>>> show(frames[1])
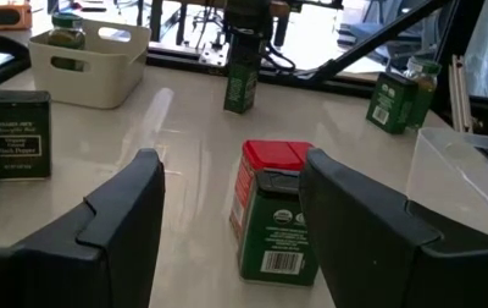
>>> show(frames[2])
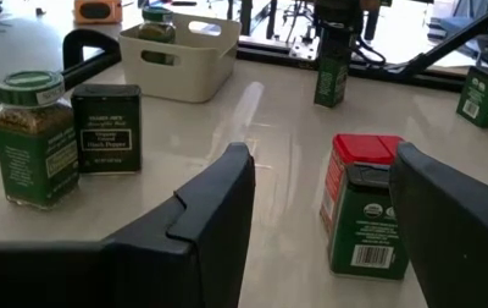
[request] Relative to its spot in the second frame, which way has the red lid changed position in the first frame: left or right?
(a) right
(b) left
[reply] (b)
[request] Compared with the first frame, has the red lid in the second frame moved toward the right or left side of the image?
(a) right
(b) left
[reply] (a)
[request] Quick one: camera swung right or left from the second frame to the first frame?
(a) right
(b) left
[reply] (a)
